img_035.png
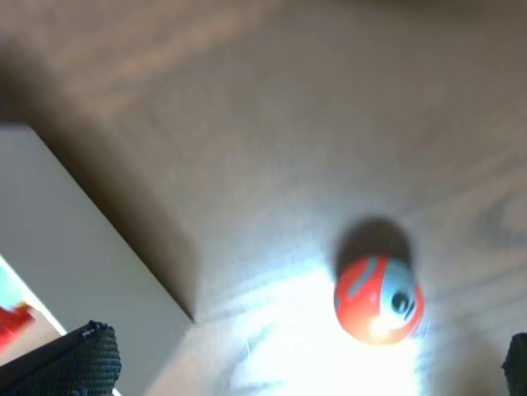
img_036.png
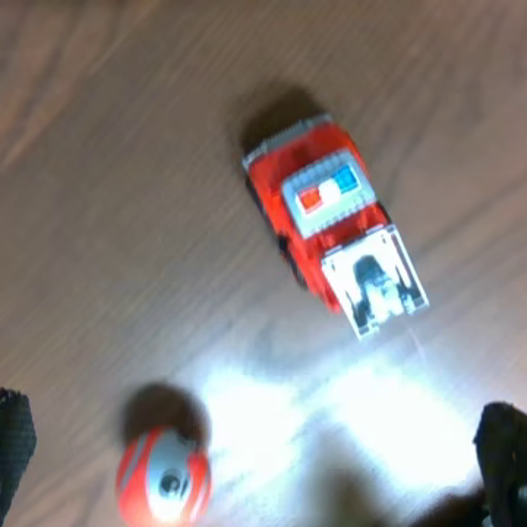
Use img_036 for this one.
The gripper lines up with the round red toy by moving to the left.
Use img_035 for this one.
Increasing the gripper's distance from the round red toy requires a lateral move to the left.
